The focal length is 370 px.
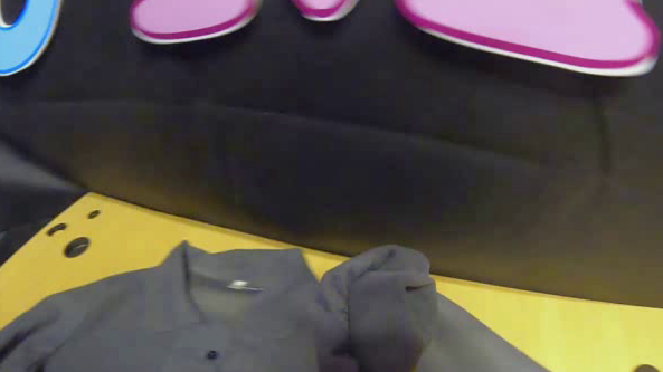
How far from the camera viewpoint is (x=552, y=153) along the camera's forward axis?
24.0 centimetres

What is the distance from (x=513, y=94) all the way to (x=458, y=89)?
3.8cm

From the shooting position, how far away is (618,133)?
20.4 centimetres

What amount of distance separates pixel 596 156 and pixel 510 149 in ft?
0.24

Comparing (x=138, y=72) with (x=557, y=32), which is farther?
(x=138, y=72)

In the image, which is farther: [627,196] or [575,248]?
[575,248]

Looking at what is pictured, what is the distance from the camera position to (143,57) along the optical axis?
269 mm

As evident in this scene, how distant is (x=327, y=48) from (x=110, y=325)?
1.419 ft

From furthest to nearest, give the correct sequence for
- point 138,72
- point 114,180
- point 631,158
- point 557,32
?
1. point 114,180
2. point 138,72
3. point 631,158
4. point 557,32

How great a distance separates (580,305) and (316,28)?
45.6cm

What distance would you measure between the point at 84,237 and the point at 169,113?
37.0 centimetres

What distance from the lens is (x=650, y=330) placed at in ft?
0.95

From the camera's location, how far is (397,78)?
0.776ft

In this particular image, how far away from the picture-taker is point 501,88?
0.710ft

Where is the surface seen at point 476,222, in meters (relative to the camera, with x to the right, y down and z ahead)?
(0.143, 0.040, 0.331)

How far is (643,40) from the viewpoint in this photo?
14.5 centimetres

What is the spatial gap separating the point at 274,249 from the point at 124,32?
344 millimetres

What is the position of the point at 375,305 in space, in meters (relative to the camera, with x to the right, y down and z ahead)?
(0.016, 0.050, 0.126)

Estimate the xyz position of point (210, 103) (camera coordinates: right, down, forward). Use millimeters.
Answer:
(-107, -84, 297)

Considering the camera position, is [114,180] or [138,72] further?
[114,180]

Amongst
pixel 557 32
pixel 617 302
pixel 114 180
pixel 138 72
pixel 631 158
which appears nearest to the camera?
pixel 557 32

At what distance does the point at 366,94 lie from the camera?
0.831 feet

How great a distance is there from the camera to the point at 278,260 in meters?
0.44
